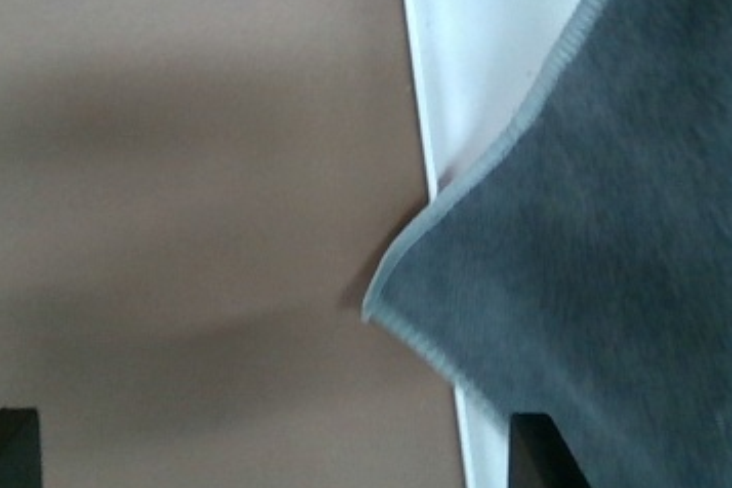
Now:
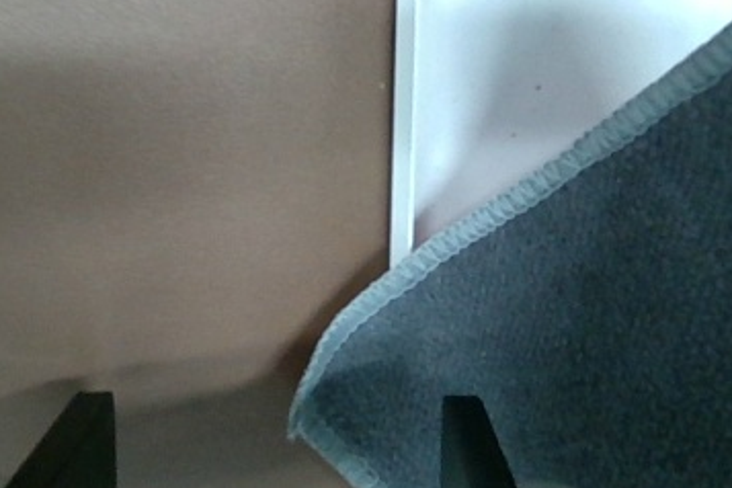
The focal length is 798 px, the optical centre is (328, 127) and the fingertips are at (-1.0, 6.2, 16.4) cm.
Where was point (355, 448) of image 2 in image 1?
[412, 324]
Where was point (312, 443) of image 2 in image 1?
[380, 321]
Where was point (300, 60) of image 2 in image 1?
[349, 81]
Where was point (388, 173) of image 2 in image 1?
[420, 144]
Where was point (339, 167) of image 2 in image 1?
[385, 144]
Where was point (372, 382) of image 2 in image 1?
[420, 279]
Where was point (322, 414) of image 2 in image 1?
[388, 306]
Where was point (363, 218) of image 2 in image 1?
[407, 173]
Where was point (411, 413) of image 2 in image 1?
[448, 298]
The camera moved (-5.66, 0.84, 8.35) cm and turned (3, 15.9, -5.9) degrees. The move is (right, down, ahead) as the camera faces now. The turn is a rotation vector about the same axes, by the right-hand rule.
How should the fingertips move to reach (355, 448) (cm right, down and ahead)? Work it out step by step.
Match in image 1: (412, 324)
Lens distortion: small
Corrected for the turn = (412, 324) rotated by (-3, -15.9, 5.9) degrees = (165, 368)
Shift in x = 165 - 355 = -190 px
Pixels from centre = 165 - 328 = -163 px
Depth = (focal length * move right - pixels from centre * move ahead) / shift = (798 * (-5.66) - (-163) * 8.35) / (-190) = (-4516.68 - (-1361.05)) / (-190) = -3155.63 / (-190) = 16.6 cm
Right of the camera = (x - centre x) * depth / focal length = (355 - 328) * 16.6 / 798 = 0.6 cm
Down from the camera = (y - centre y) * depth / focal length = (448 - 127) * 16.6 / 798 = 6.7 cm
Offset = (right, down, depth) - fingertips = (0.6, 6.7, 16.6) - (-1.0, 6.2, 16.4) = (1.6, 0.5, 0.2) cm
If I closed now, would that point be between the fingertips? yes
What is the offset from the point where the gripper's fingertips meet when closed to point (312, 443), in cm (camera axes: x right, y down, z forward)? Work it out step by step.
Match in image 1: (380, 321)
Lens distortion: small
Corrected for the turn = (380, 321) rotated by (-3, -15.9, 5.9) degrees = (132, 364)
Shift in x = 132 - 312 = -180 px
Pixels from centre = 132 - 328 = -196 px
Depth = (focal length * move right - pixels from centre * move ahead) / shift = (798 * (-5.66) - (-196) * 8.35) / (-180) = (-4516.68 - (-1636.6)) / (-180) = -2880.08 / (-180) = 16.0 cm
Right of the camera = (x - centre x) * depth / focal length = (312 - 328) * 16.0 / 798 = -0.3 cm
Down from the camera = (y - centre y) * depth / focal length = (443 - 127) * 16.0 / 798 = 6.3 cm
Offset = (right, down, depth) - fingertips = (-0.3, 6.3, 16.0) - (-1.0, 6.2, 16.4) = (0.7, 0.1, -0.4) cm
If I closed now, would that point be between the fingertips? yes
